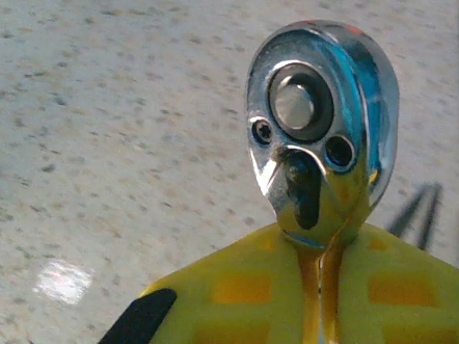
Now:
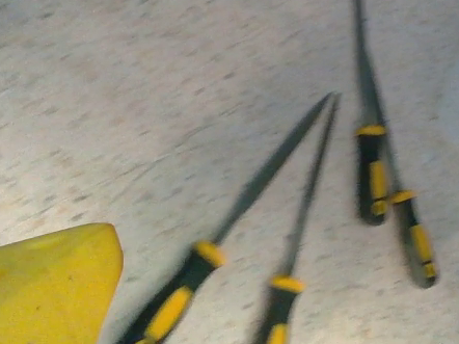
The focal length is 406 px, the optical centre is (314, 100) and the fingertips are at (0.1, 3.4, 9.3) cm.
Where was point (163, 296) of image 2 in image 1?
out of view
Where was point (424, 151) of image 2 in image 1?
out of view
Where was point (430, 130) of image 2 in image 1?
out of view
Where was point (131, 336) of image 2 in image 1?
out of view
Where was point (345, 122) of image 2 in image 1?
[450, 219]
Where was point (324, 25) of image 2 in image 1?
[419, 88]
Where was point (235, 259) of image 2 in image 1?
out of view
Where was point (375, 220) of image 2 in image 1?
out of view
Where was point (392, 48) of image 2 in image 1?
out of view
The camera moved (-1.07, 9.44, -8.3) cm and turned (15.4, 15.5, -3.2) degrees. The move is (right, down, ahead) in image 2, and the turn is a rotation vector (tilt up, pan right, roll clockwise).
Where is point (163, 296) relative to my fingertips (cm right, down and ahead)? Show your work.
Match in image 1: out of view, so can't triangulate
Estimated depth ≈ 18.2 cm
Right of the camera ≈ -6.9 cm
Down from the camera ≈ 8.9 cm
From the fingertips = (right, down, depth) − fingertips = (-6.9, 8.9, 18.2) − (0.1, 3.4, 9.3) = (-7.0, 5.5, 8.9) cm
Between the fingers? no
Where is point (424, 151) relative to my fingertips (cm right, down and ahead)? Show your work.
Match in image 1: out of view, so can't triangulate
Estimated depth ≈ 28.8 cm
Right of the camera = (x − centre x) × depth / focal length = (424 − 314) × 28.8 / 406 = 7.8 cm
Down from the camera = (y − centre y) × depth / focal length = (151 − 100) × 28.8 / 406 = 3.6 cm
From the fingertips = (right, down, depth) − fingertips = (7.8, 3.6, 28.8) − (0.1, 3.4, 9.3) = (7.7, 0.2, 19.5) cm
Between the fingers? no
